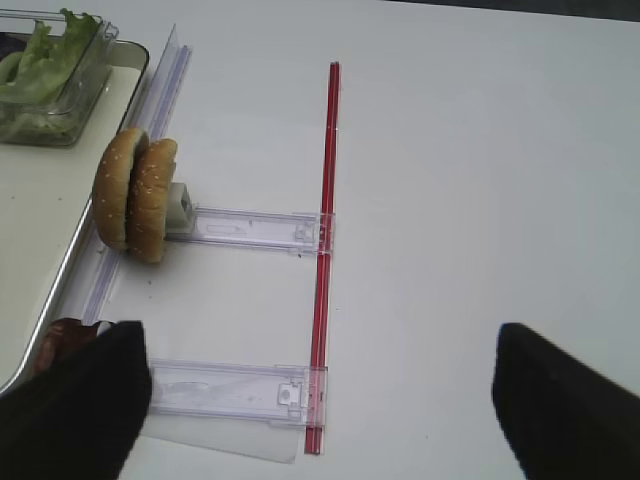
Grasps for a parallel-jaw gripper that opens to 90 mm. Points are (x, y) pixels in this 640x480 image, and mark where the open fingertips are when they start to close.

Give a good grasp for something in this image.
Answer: [[83, 185], [188, 189]]

